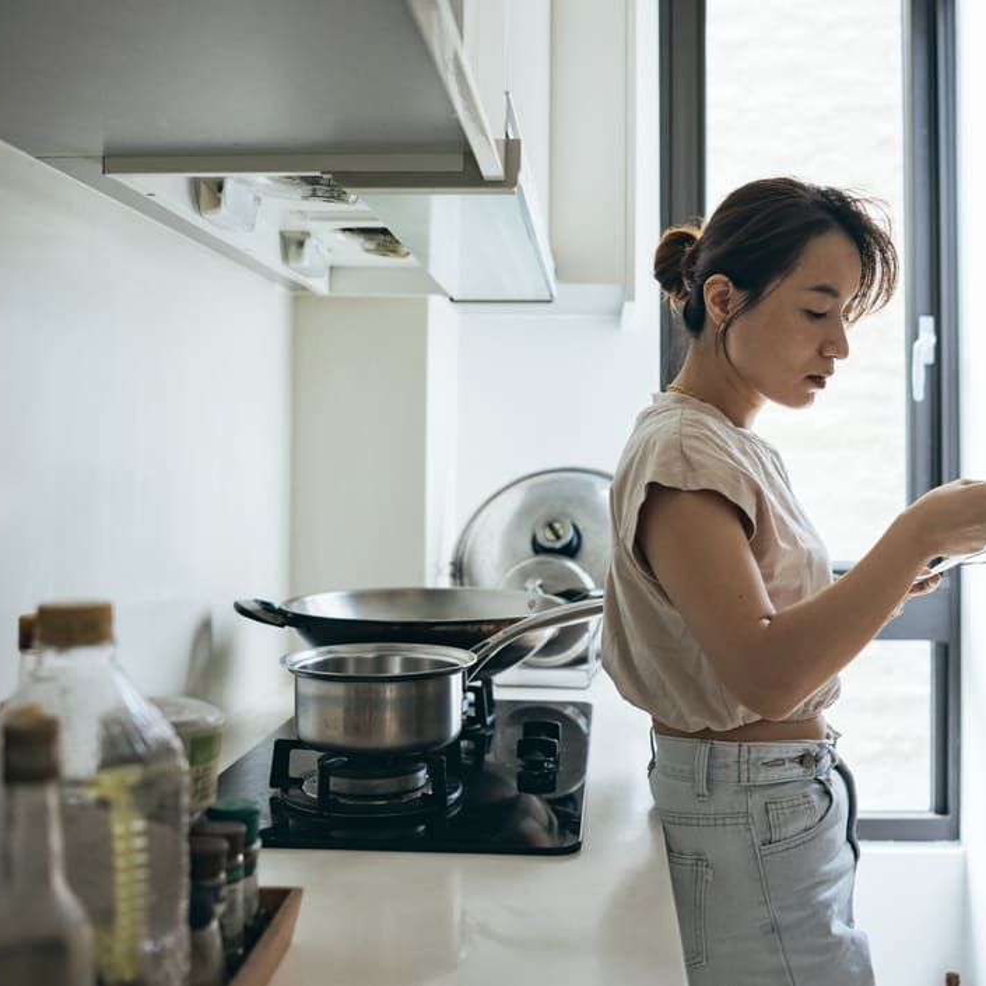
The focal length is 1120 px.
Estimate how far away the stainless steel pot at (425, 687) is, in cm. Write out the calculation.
Edge pixels: (285, 667), (602, 612)
Actual size ≈ 31.2 cm
Size in pixels = sqrt((602 - 285)^2 + (667 - 612)^2) = 322 px
Distance from the camera = focal length * actual size / size in pixels = 1120 * 31.2 / 322 = 108.5 cm
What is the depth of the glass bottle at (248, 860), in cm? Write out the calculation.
Edge pixels: (223, 800), (249, 946)
Actual size ≈ 9.8 cm
Size in pixels = sqrt((249 - 223)^2 + (946 - 800)^2) = 148 px
Distance from the camera = focal length * actual size / size in pixels = 1120 * 9.8 / 148 = 74.2 cm
